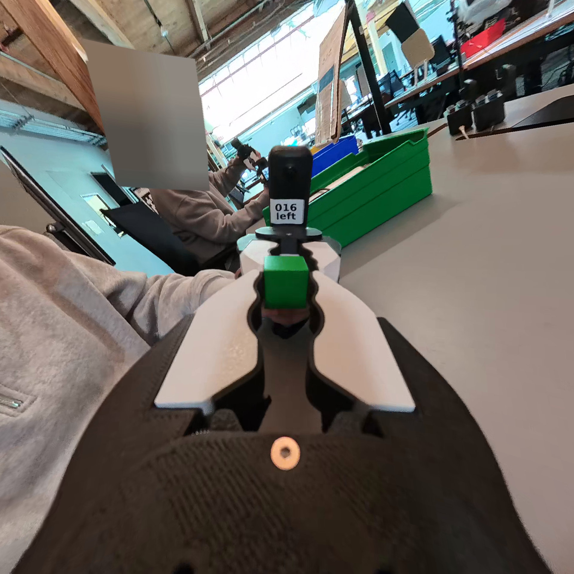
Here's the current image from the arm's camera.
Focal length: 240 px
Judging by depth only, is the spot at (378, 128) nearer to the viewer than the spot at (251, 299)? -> Nope
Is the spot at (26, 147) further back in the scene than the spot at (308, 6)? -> Nope
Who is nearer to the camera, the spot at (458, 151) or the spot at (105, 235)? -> The spot at (458, 151)
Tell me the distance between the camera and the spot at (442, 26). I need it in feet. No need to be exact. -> 13 feet
